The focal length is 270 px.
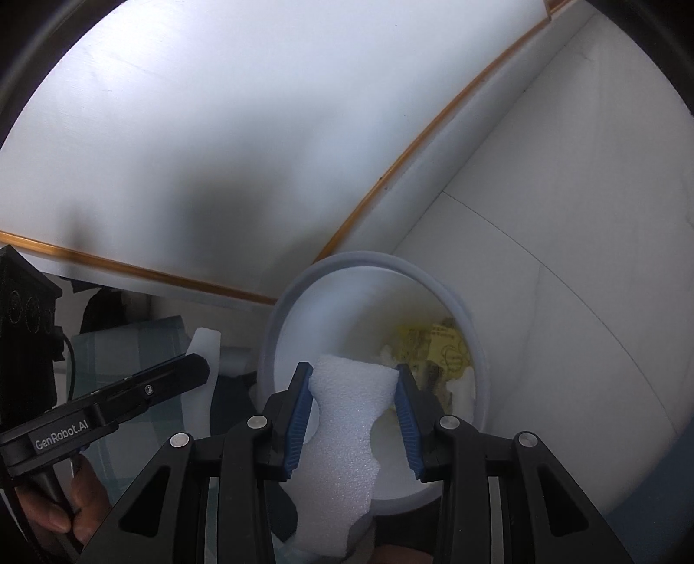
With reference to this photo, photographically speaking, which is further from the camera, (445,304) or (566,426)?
(566,426)

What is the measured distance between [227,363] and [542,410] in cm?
45.2

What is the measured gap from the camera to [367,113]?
217mm

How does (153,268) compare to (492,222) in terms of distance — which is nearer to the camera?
(153,268)

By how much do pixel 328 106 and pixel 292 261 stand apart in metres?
0.18

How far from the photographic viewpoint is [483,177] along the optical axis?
0.34 metres

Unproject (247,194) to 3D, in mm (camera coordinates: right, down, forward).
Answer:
(-97, -97, 216)

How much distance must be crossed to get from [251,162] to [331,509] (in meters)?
0.25

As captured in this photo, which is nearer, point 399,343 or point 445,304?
point 445,304

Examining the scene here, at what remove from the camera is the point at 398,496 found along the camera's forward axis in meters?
0.16

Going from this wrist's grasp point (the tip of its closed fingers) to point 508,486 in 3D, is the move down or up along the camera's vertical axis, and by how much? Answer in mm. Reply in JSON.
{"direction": "down", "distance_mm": 18}

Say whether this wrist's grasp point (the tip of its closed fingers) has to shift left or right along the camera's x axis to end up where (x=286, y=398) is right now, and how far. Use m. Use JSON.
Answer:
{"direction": "left", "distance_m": 0.026}

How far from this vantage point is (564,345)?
248 millimetres

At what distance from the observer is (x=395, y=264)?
0.17m

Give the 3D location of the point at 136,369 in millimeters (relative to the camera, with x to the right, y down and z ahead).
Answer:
(-298, 94, 267)

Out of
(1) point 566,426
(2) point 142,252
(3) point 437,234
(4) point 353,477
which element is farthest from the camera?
(3) point 437,234

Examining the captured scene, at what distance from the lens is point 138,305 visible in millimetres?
1183

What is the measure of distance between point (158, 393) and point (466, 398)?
262 millimetres

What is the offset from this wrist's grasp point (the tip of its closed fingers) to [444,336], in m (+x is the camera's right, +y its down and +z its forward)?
(0.097, 0.002, 0.147)

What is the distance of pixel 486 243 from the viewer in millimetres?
326

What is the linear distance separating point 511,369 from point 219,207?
368 mm

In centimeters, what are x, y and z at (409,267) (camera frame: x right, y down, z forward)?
(3.3, -2.1, 15.9)

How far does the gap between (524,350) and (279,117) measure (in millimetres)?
362

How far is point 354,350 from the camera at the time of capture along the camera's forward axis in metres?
0.30

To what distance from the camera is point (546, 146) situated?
276 mm

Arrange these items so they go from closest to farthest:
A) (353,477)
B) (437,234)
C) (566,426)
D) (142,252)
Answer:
(353,477)
(142,252)
(566,426)
(437,234)

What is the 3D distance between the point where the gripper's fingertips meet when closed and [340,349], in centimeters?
15.6
